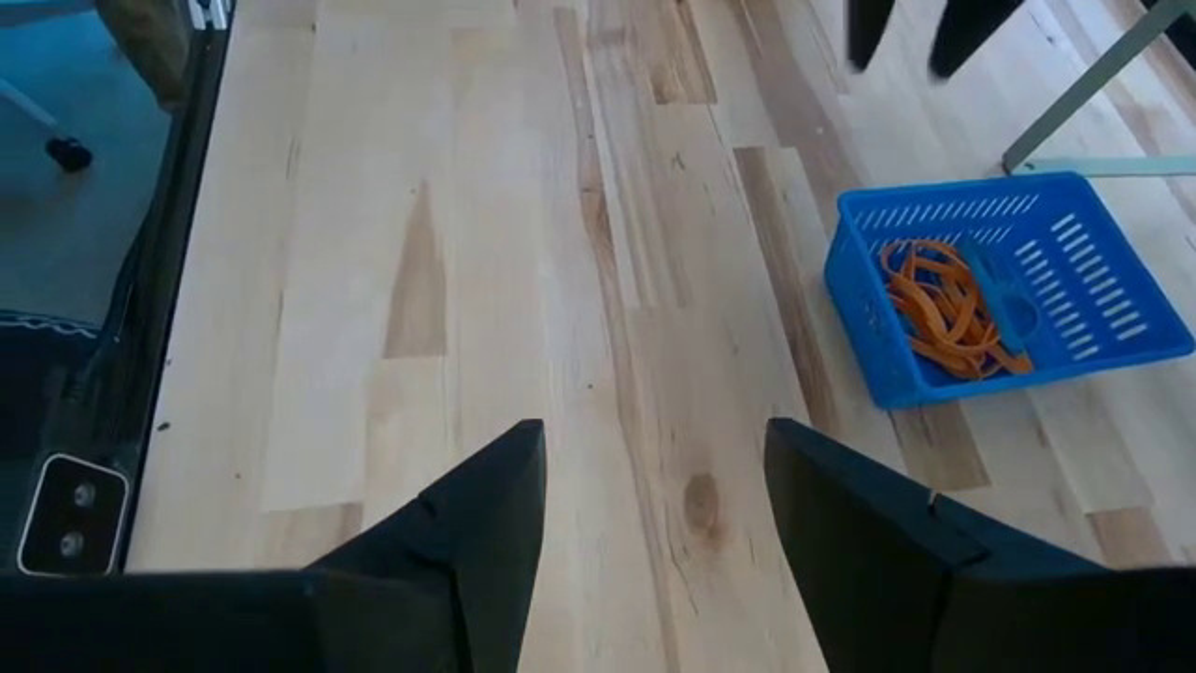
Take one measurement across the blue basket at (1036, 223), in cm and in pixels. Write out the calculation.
Real size: about 15.2 cm
Opposite edges: (838, 307), (1134, 255)
Size in pixels = sqrt((1134 - 838)^2 + (307 - 255)^2) = 301 px
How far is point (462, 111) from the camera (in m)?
0.382
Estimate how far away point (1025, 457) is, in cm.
31.7
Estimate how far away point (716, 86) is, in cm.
41.7
